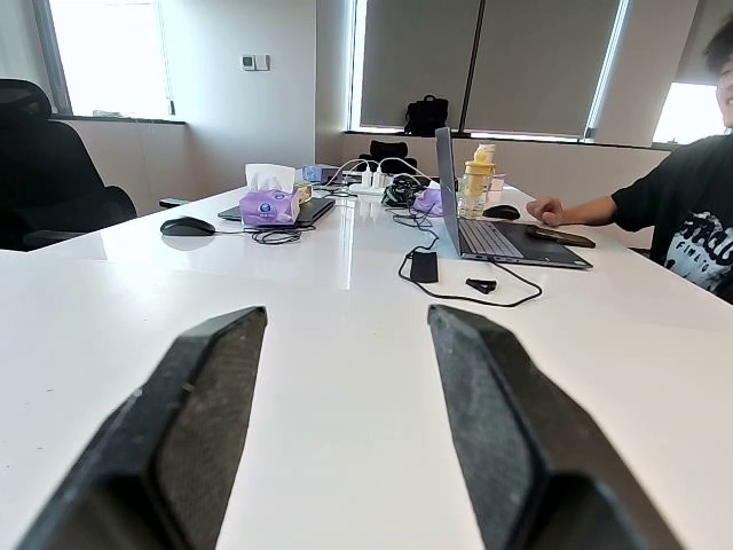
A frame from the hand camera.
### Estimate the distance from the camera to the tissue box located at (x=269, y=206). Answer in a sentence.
The z-distance from the camera to the tissue box located at (x=269, y=206) is 0.754 metres.

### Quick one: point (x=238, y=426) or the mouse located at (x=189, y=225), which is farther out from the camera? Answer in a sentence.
Ranking the mouse located at (x=189, y=225) and point (x=238, y=426) by depth, the farther comes out as the mouse located at (x=189, y=225).

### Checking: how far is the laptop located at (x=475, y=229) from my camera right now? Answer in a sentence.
The estimated depth of the laptop located at (x=475, y=229) from the camera is 0.834 metres.

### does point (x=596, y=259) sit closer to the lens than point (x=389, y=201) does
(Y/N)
Y

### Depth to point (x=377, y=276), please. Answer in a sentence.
Point (x=377, y=276) appears at a camera distance of 0.554 metres.

